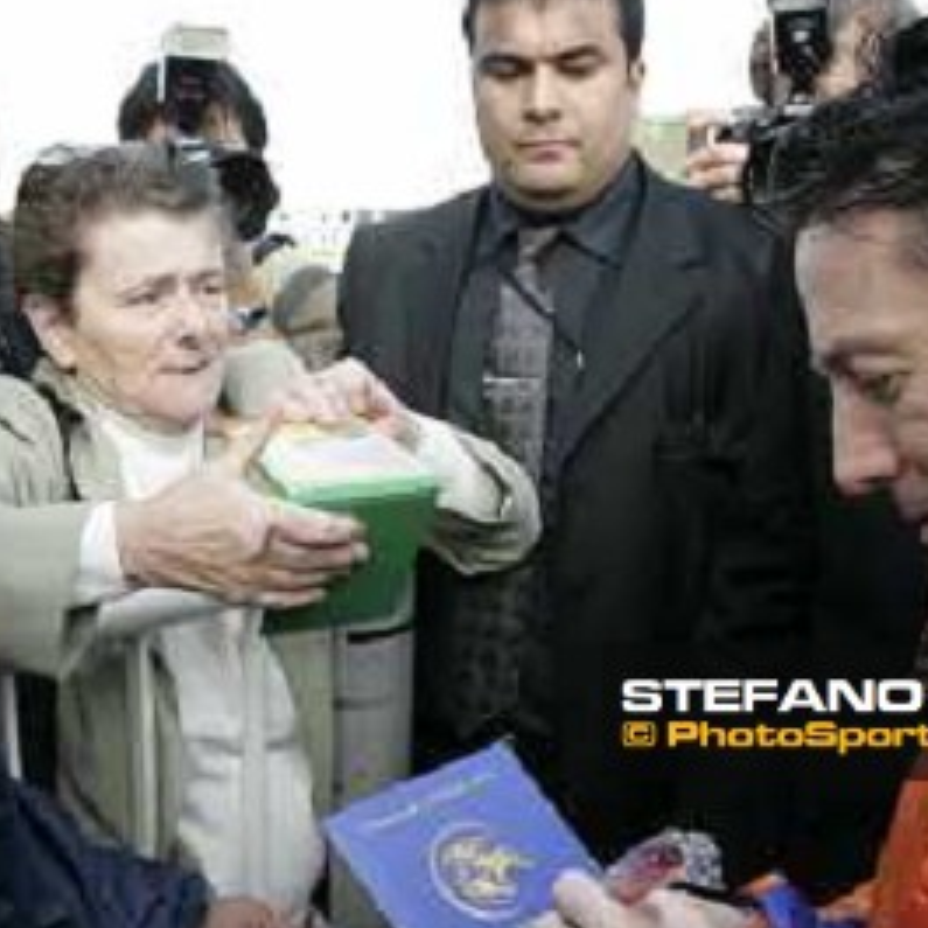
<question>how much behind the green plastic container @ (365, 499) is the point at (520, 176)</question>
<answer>0.8 feet.</answer>
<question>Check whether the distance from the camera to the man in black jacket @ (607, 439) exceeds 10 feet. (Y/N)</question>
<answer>N.</answer>
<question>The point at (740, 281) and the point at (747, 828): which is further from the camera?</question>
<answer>The point at (740, 281).</answer>
